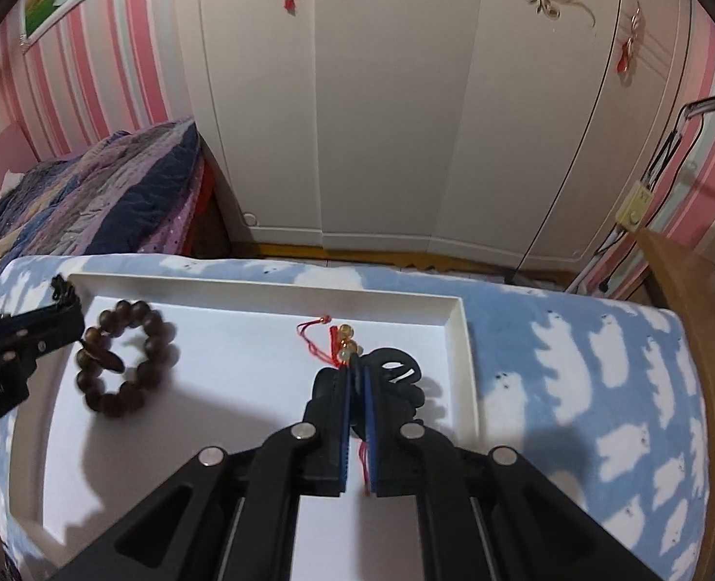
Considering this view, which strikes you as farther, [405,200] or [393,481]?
[405,200]

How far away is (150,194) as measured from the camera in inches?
25.33

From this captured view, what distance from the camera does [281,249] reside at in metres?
1.171

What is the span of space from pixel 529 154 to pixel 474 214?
298 mm

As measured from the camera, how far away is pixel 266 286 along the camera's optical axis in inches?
7.11

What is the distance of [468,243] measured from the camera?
1074 millimetres

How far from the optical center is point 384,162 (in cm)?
84.8

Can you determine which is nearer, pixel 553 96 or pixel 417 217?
pixel 553 96

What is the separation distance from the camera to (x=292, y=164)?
869 mm

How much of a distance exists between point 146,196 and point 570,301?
0.908m

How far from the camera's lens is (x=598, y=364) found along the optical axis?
184mm

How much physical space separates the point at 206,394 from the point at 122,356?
0.086 meters

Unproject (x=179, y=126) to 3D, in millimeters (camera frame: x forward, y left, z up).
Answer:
(972, 759, 710)

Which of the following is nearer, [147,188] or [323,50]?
[323,50]

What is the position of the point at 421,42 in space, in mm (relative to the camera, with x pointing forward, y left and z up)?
(541, -160, 617)

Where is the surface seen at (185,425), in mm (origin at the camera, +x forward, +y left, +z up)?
(153, 109, -86)

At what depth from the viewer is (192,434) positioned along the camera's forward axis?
0.151 m

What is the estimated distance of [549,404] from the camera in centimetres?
16.9

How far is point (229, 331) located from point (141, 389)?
3.08 inches

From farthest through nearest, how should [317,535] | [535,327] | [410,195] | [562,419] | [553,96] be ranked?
[410,195] → [553,96] → [535,327] → [562,419] → [317,535]

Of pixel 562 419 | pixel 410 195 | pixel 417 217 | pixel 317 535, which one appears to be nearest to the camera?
pixel 317 535

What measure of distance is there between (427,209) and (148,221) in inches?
33.82

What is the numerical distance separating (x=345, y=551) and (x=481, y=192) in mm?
992
